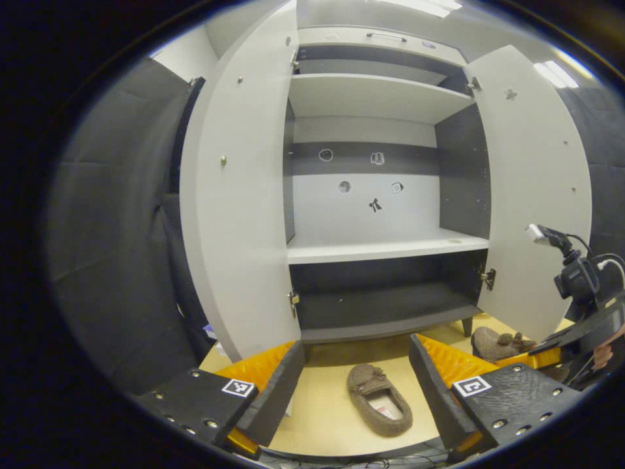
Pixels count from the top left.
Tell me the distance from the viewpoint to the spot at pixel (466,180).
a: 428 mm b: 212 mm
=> a: 428 mm
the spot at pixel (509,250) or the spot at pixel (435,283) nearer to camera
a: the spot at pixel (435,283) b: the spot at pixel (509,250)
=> b: the spot at pixel (509,250)
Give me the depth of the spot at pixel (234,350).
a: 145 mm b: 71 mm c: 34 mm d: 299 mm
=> a: 145 mm
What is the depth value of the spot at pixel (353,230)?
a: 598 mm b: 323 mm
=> a: 598 mm
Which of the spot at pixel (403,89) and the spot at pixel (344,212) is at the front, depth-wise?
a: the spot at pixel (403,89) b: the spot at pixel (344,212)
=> a: the spot at pixel (403,89)
